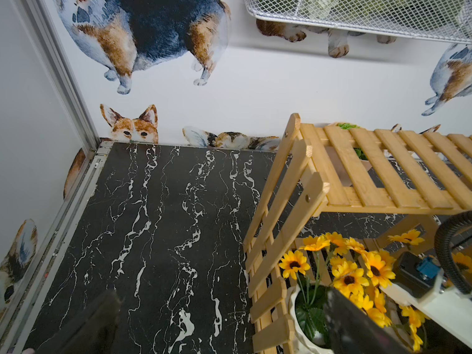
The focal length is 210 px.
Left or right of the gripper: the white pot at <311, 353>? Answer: right
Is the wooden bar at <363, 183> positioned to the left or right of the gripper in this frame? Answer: right
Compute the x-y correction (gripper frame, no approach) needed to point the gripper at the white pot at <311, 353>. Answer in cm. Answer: 11 centimetres right, then 20 centimetres down
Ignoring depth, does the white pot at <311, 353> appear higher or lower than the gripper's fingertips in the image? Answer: lower
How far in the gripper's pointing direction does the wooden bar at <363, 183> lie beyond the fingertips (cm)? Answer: 10 centimetres
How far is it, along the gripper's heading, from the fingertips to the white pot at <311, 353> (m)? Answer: 0.08 metres
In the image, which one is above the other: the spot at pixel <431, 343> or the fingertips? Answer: the fingertips
